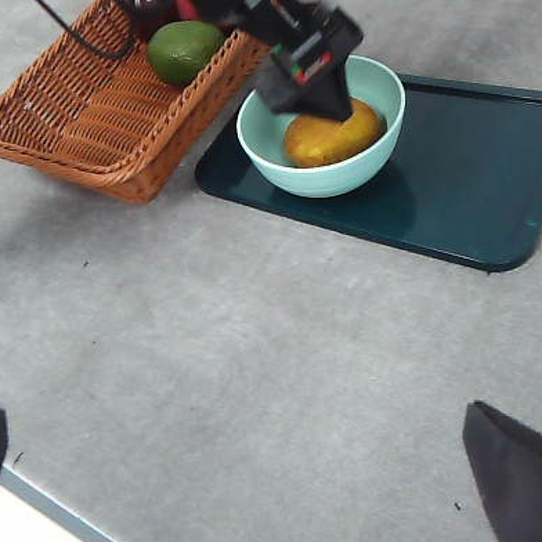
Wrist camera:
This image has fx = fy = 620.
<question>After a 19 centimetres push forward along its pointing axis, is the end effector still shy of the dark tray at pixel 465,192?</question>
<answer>yes</answer>
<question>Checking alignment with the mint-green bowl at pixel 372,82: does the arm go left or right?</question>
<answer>right</answer>
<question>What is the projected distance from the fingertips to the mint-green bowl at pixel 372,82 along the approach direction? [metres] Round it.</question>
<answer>0.38 metres</answer>
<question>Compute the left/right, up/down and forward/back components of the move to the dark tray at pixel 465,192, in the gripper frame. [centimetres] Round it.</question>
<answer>right 16 centimetres, down 3 centimetres, forward 32 centimetres</answer>
